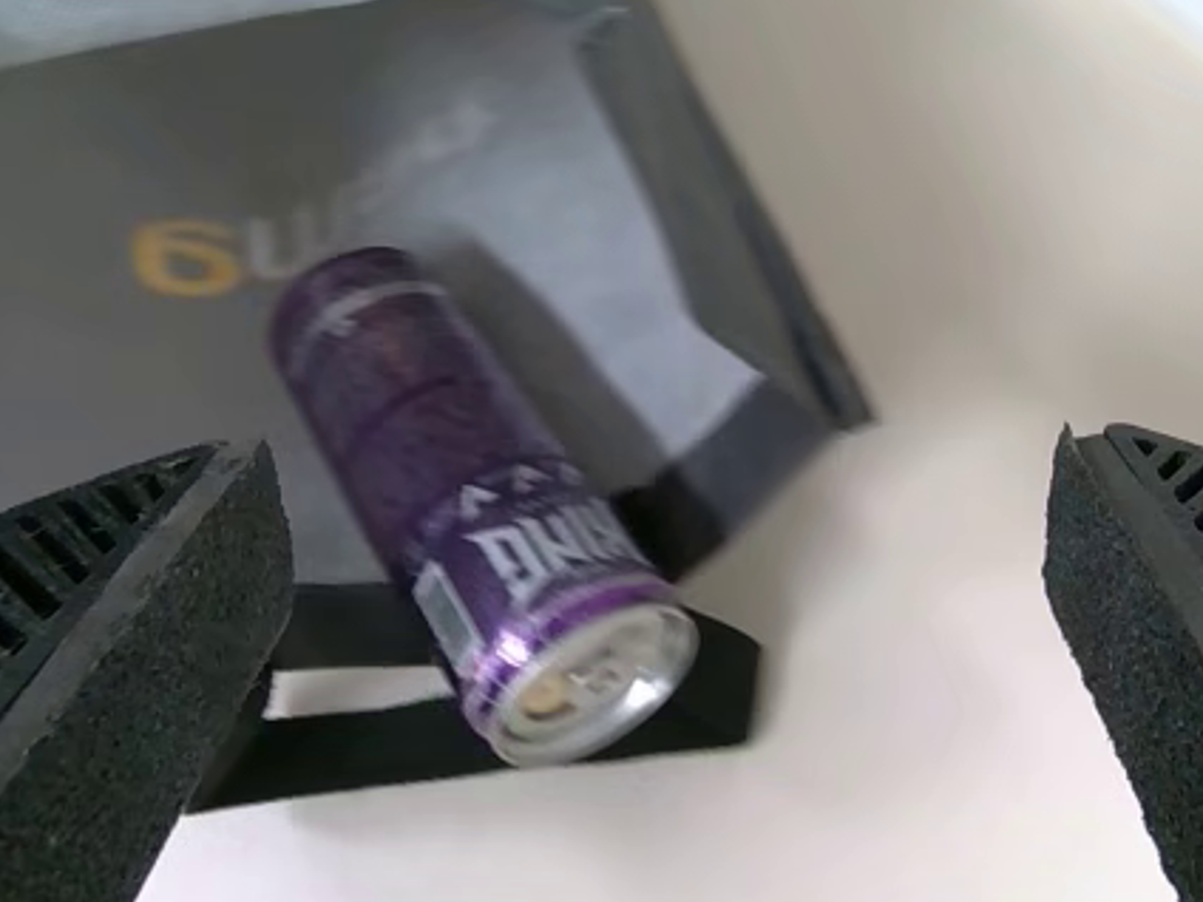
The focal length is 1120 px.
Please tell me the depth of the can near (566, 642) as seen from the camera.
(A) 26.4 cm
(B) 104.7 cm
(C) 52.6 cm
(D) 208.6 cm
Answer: A
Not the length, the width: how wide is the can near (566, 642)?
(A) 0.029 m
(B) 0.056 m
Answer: B
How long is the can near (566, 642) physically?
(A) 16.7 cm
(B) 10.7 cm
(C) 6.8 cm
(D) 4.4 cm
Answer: A
